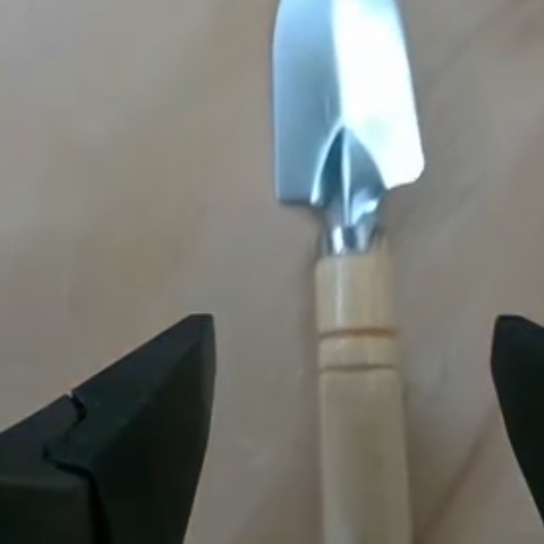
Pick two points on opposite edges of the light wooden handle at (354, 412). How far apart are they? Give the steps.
Real size ≈ 1.6 cm
Edge pixels: (321, 414), (400, 411)
Apparent size = √((400 − 321)² + (414 − 411)²) = 79 px
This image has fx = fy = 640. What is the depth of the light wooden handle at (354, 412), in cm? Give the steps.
Depth = focal length × real size ÷ apparent size = 640 × 1.6 ÷ 79 = 13.0 cm
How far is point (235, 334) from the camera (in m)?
0.140
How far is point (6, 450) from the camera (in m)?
0.061
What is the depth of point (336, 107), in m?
0.145
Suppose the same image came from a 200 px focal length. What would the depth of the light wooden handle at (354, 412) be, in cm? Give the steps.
Depth = focal length × real size ÷ apparent size = 200 × 1.6 ÷ 79 = 4.1 cm
